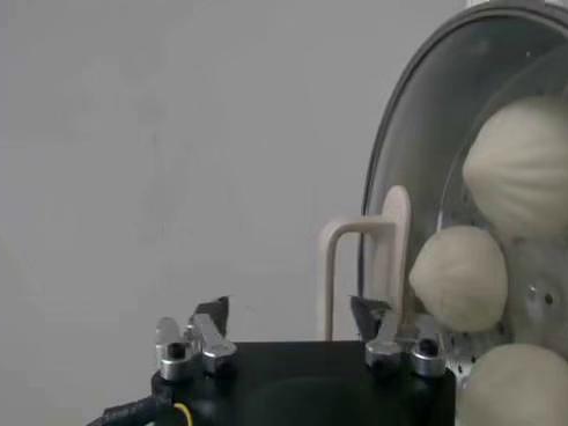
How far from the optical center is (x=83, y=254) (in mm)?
519

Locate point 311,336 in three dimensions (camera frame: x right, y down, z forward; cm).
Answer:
(3.9, 17.5, 54.3)

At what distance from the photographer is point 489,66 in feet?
0.800

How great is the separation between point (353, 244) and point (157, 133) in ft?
0.998

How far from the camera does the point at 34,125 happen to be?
0.500 metres

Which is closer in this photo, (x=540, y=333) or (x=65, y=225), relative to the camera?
(x=540, y=333)

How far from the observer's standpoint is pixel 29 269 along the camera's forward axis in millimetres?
519

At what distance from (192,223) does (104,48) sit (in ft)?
0.846

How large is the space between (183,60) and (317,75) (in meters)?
0.176

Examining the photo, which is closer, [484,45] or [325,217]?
[484,45]

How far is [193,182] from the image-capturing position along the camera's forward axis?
0.513 meters

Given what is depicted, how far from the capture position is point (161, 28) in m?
0.489

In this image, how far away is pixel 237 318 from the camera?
0.535 meters

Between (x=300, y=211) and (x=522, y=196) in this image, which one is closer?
(x=522, y=196)

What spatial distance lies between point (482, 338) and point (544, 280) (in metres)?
0.070

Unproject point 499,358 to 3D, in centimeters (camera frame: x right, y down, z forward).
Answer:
(11.9, 8.1, 21.5)

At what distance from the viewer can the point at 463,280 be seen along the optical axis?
0.262m
